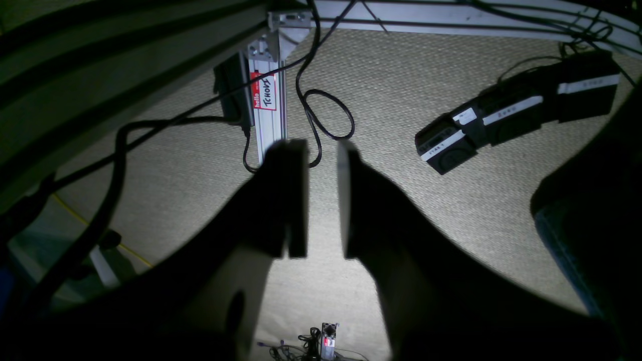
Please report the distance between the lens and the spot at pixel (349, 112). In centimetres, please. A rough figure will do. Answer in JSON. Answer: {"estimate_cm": 66}
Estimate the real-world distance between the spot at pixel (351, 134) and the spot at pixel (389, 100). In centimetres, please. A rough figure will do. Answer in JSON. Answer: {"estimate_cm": 12}
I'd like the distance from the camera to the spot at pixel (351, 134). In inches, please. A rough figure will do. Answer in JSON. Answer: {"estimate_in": 28}
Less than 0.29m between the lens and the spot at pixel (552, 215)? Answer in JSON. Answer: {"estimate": false}
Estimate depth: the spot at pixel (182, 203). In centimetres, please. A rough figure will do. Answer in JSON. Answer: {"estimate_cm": 99}
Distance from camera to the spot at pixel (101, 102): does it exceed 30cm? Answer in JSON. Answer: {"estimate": false}
